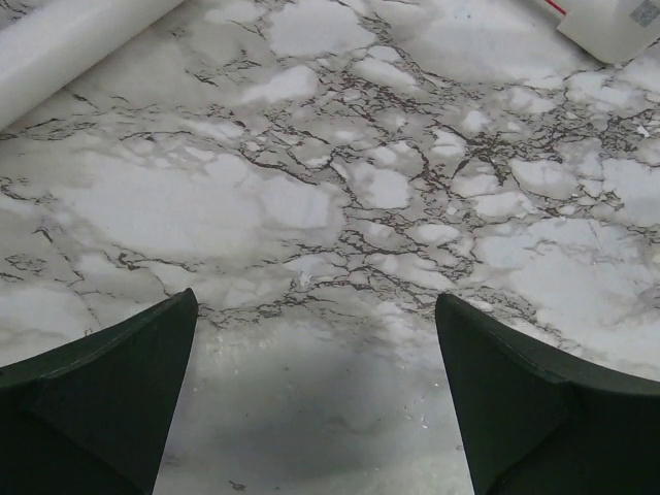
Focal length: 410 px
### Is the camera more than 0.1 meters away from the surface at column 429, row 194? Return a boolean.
true

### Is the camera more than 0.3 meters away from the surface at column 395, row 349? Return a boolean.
false

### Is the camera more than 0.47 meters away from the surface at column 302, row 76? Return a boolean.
false

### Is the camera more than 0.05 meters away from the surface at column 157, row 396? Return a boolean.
true

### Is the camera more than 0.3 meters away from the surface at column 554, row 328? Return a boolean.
false

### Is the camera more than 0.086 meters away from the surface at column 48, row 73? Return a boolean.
true

